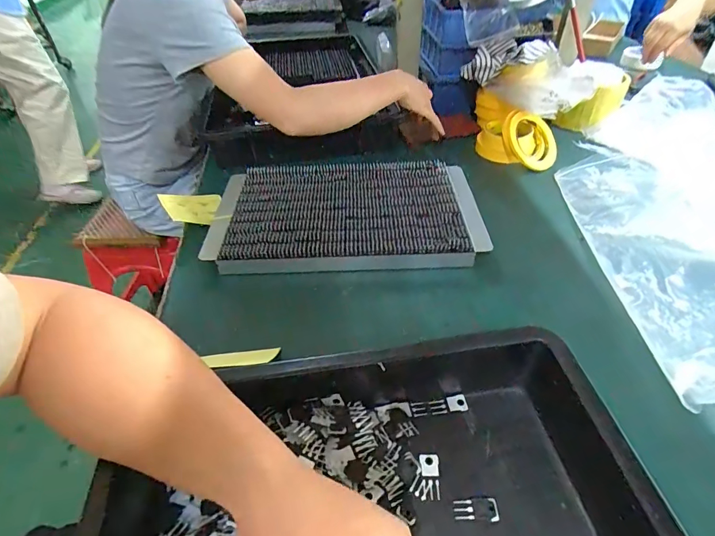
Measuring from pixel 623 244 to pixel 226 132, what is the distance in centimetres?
69.7

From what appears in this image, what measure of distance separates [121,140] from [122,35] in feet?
0.67

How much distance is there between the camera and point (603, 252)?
0.54 metres

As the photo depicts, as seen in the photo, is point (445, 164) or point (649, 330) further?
point (445, 164)

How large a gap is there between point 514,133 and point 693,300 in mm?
391

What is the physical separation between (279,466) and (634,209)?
57.7 cm

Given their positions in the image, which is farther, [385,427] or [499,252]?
[499,252]

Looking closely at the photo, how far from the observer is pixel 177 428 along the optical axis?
0.25 m

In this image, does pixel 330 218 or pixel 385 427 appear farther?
pixel 330 218

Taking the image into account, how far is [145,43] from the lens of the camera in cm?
69.3

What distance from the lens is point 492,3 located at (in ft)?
2.58

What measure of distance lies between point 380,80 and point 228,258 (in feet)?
1.34

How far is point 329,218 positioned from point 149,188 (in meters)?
0.55

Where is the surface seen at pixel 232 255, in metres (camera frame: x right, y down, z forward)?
(-0.161, -0.017, 0.515)

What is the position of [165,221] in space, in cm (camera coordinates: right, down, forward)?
(-44.5, -10.7, 93.2)

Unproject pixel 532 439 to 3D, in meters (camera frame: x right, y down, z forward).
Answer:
(0.152, 0.149, 0.350)

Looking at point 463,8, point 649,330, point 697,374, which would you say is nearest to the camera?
point 697,374

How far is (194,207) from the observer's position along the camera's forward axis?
2.053 feet

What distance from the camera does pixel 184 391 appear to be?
10.22 inches

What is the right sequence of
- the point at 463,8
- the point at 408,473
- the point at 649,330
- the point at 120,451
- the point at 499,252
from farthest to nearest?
the point at 463,8 → the point at 499,252 → the point at 649,330 → the point at 408,473 → the point at 120,451

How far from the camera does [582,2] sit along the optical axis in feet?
2.81

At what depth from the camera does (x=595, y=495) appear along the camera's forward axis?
12.34 inches

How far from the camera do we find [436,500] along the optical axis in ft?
1.06
